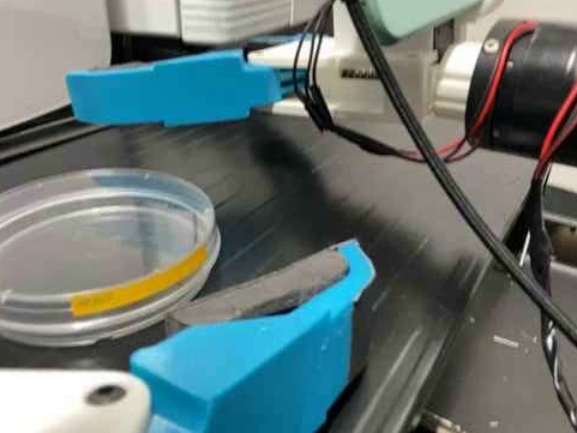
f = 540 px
Need to know the nearer one: the point at (176,46) or the point at (556,58).
=> point at (556,58)
If you stretched a string from the point at (176,46) straight to the point at (556,58), how long would it be in m? A rough figure will do. Number only.
=> 0.34
Check: the point at (571,100) nearer than 0.08 metres to camera? Return a boolean.
=> False
distance from camera to the point at (514,71) in m? A rough figure will do. Number only.
=> 0.20
